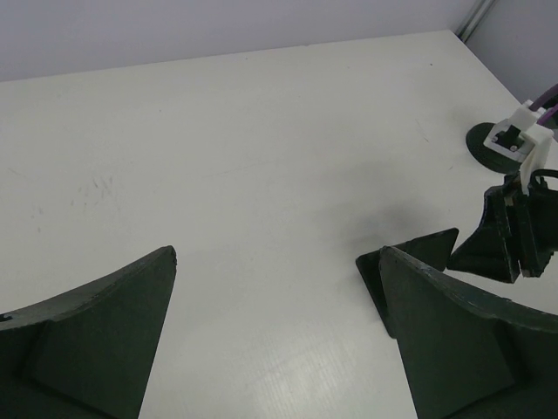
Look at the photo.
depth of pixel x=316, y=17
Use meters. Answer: Approximately 0.646 m.
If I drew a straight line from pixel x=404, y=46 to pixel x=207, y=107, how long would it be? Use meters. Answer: ~0.477 m
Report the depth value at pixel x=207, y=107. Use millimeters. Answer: I'd say 557 mm.
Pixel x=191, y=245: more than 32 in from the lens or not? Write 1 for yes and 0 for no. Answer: 0
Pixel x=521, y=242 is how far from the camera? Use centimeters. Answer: Roughly 32.7 cm.
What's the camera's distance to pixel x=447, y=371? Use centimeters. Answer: I'd say 9.1 cm.
